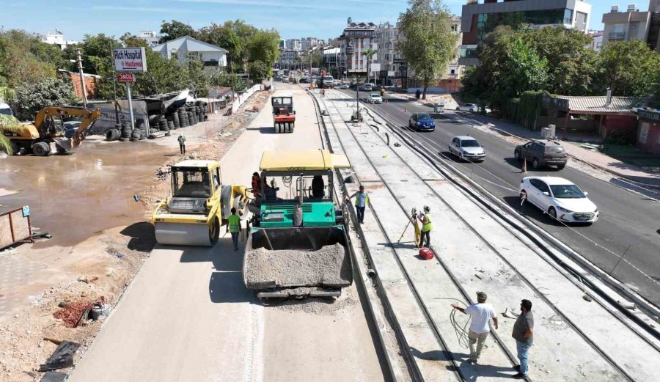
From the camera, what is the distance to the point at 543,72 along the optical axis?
44594mm

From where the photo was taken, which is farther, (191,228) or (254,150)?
(254,150)

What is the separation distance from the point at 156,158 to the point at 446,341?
2341 centimetres

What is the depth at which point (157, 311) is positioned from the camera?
34.3 feet

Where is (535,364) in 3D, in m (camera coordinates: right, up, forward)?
(3.82, -3.22, 8.64)

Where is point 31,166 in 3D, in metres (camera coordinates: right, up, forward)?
(-16.88, 1.41, 26.33)

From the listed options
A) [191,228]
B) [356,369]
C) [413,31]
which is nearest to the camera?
[356,369]

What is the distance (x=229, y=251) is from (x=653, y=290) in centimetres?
1155

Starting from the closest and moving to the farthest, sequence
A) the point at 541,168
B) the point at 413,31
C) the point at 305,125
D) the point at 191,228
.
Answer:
the point at 191,228
the point at 541,168
the point at 305,125
the point at 413,31

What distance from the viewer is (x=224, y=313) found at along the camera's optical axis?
10.4 meters

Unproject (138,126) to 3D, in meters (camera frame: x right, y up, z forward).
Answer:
(-14.77, 4.97, 35.81)

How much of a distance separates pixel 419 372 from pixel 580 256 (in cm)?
816

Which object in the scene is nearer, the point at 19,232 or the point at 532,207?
the point at 19,232

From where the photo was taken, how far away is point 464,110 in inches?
2295

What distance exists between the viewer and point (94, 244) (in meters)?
14.3

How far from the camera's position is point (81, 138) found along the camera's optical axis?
30484mm

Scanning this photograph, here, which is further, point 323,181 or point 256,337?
point 323,181

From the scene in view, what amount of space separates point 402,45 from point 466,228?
55.1 meters

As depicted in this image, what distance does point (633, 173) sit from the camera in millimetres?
25516

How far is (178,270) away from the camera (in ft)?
41.0

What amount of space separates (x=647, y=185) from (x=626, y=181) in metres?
1.10

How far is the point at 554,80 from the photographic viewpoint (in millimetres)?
44969

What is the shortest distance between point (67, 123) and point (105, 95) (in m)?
16.6
